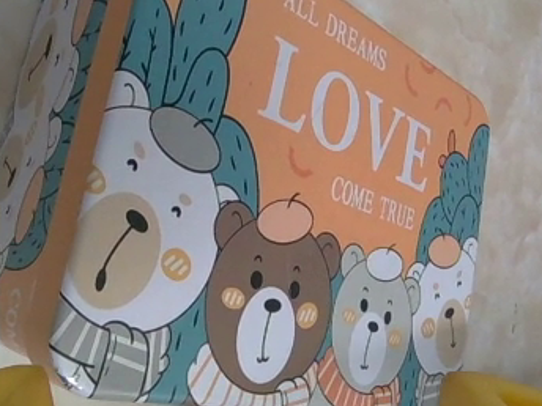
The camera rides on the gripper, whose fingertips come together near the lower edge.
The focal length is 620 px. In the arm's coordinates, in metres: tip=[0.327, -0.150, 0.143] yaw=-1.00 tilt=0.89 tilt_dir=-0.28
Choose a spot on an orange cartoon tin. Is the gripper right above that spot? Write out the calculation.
Orange cartoon tin: pixel (230, 208)
Going straight down, the gripper lands at: (69, 346)
Gap right in the picture: about 0.045 m
Gap up in the picture: about 0.032 m
Picture right, in the arm's axes = (cos(yaw), sin(yaw)) = (cos(-1.00), sin(-1.00)) = (0.540, -0.841)
Picture up, in the arm's axes = (-sin(yaw), cos(yaw)) = (0.841, 0.540)
Move = gap right * picture right + gap up * picture up = 0.045 * (0.540, -0.841) + 0.032 * (0.841, 0.540) = (0.051, -0.021) m
New position = tip + move = (0.327, -0.150) + (0.051, -0.021) = (0.378, -0.171) m
Distance to move = sqrt(0.051^2 + (-0.021)^2) = 0.055 m
Lined up (within 0.02 m)? 0.055 >= 0.02, so no
